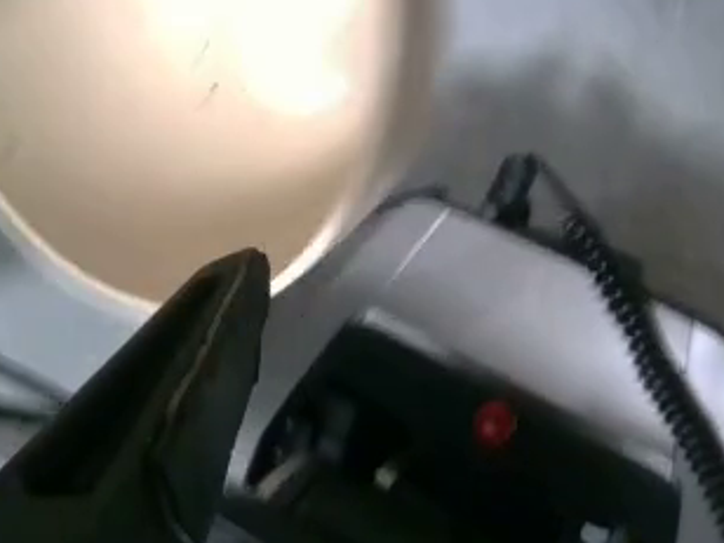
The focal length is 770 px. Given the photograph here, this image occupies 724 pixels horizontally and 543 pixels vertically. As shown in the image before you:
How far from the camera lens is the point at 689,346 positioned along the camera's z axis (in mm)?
465

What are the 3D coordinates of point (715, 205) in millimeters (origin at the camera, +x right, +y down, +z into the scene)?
(327, -62, 672)

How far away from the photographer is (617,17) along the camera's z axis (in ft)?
2.324

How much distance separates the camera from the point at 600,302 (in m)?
0.481

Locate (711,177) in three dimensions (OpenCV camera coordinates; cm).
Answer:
(32.2, -8.8, 67.4)

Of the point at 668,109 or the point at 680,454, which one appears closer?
the point at 680,454

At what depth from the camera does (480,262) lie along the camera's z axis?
0.519 metres

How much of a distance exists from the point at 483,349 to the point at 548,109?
0.319 m

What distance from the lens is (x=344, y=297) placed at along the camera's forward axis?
57.1 centimetres

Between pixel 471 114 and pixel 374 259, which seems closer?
pixel 374 259

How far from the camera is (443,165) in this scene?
800 millimetres

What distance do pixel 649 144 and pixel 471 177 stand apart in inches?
7.19

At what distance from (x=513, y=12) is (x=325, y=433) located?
0.445m

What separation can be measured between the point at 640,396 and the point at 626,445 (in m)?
0.036

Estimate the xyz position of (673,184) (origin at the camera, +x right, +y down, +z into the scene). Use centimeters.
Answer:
(29.2, -8.3, 69.0)

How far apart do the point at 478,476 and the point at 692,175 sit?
0.352 meters

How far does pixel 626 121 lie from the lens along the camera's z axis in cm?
70.8

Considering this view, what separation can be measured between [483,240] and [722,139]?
309 mm

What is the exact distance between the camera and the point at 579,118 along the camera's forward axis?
0.729 metres

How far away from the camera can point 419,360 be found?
1.819 feet

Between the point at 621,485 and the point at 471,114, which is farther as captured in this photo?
the point at 471,114
